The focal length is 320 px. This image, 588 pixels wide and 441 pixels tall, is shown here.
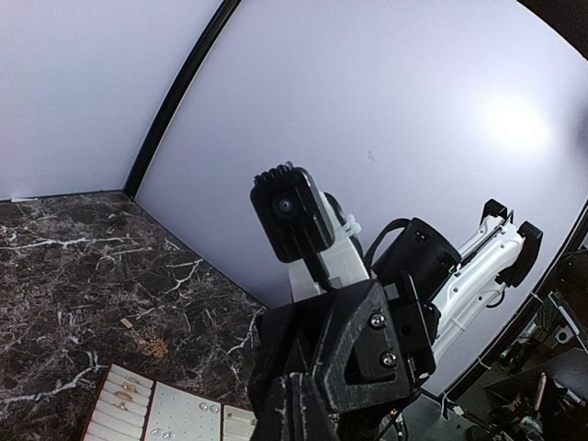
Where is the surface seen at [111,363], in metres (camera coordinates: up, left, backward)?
(-0.170, 0.210, -0.314)

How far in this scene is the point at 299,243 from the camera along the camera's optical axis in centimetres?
18.0

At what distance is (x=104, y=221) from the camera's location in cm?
58.8

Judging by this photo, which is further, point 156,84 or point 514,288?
point 156,84

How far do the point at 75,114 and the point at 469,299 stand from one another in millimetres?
734

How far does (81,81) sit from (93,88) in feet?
0.13

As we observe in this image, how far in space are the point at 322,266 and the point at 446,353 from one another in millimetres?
654

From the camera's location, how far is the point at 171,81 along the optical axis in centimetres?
71.8

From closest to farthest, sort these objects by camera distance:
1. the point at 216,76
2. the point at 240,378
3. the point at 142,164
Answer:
the point at 240,378, the point at 216,76, the point at 142,164

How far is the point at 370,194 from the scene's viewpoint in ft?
2.15

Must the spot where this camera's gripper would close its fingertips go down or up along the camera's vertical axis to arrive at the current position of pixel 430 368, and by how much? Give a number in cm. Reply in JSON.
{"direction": "down", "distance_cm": 3.1}

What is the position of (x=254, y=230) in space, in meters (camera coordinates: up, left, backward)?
(-0.020, 0.074, -0.741)

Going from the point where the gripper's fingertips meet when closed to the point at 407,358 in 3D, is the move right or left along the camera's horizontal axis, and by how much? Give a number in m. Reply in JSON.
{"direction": "right", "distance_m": 0.067}

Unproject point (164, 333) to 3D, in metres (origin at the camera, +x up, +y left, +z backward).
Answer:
(-0.172, 0.186, -0.440)

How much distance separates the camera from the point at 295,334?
16.5 centimetres

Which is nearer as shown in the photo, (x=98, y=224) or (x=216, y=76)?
(x=98, y=224)

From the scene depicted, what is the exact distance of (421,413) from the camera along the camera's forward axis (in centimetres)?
57.3

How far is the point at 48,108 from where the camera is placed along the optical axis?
1.458ft

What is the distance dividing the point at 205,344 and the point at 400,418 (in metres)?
0.39

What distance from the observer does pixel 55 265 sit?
404 mm

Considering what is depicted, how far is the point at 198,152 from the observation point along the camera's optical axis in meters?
0.76

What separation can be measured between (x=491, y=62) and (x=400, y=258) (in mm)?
607

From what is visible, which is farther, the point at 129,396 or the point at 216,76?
the point at 216,76

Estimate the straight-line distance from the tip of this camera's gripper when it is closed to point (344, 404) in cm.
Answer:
2.0

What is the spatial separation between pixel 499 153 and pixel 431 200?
0.19 meters

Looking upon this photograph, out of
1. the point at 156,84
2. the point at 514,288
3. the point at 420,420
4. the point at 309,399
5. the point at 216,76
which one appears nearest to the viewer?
the point at 309,399

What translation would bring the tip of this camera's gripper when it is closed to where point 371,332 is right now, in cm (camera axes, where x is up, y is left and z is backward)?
(0.0, -4.0, -5.3)
